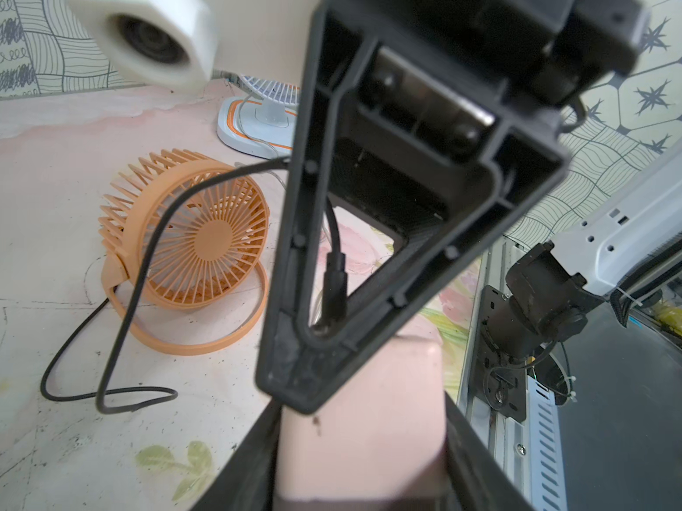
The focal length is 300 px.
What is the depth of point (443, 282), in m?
0.07
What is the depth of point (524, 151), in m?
0.06
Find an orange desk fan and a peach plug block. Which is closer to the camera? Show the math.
Orange desk fan: pixel (198, 240), depth ~ 25.3 cm
Peach plug block: pixel (366, 394), depth ~ 7.1 cm
Comparison: 7.1 < 25.3
Closer to the camera: peach plug block
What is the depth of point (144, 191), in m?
0.22
